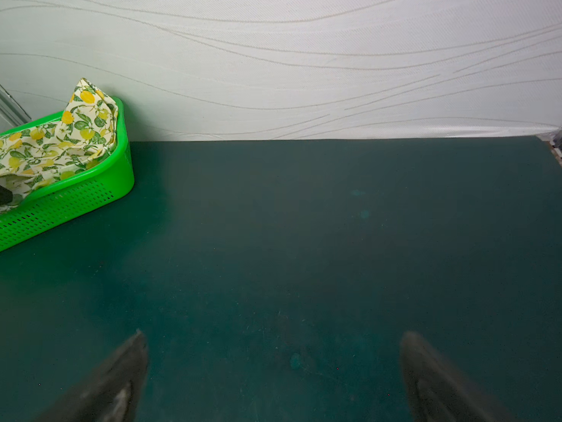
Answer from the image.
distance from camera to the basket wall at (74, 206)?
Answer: 447 mm
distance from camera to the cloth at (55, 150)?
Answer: 502 mm
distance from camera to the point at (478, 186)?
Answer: 423 mm
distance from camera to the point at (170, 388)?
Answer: 299 mm
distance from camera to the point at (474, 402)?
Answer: 67 mm
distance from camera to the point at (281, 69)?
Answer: 445 mm
